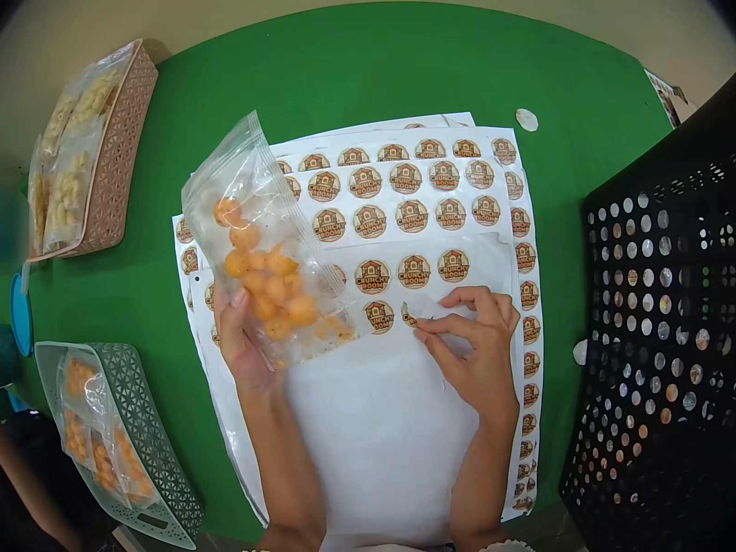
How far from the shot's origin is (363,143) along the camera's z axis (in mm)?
260

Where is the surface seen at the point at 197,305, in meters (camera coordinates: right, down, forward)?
(-0.174, 0.031, 0.251)

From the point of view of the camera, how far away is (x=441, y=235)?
0.26 m

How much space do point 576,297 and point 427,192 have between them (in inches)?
8.46

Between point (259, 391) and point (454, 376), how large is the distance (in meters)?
0.16

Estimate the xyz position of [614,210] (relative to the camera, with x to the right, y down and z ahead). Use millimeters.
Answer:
(245, -62, 194)

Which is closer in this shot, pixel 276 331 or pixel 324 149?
pixel 276 331

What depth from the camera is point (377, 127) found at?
0.860 ft

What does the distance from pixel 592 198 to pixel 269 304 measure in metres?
0.35

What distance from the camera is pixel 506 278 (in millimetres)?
257

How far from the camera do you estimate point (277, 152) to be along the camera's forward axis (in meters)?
0.26

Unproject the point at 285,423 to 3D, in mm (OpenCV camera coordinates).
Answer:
(-75, 135, 224)

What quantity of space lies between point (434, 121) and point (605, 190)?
206 mm

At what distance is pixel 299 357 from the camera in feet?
0.62

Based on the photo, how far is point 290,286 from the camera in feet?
0.56

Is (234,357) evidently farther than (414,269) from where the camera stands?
No

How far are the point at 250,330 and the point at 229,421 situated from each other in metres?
0.15

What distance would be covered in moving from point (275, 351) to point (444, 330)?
0.14 m

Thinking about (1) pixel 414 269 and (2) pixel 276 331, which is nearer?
(2) pixel 276 331

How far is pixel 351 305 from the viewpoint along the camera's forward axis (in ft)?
0.86

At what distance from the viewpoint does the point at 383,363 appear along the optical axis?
260 mm
